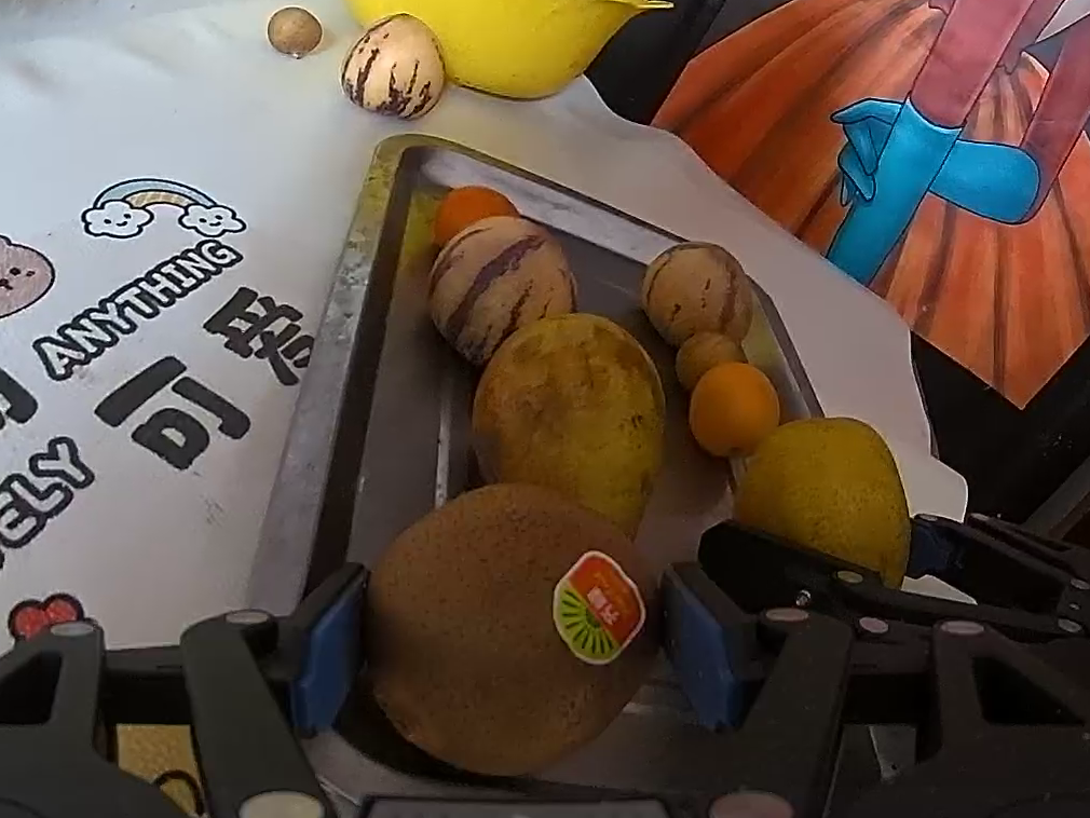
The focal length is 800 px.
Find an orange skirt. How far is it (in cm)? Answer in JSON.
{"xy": [1008, 298], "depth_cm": 81.6}
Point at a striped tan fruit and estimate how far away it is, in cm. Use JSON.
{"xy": [499, 278], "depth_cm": 24.7}
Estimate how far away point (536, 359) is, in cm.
20.7
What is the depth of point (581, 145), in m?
0.491
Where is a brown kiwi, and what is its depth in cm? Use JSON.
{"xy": [475, 673], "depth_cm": 12.5}
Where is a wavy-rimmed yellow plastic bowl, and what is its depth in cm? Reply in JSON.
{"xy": [517, 21], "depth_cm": 41.4}
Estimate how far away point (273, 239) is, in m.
0.268
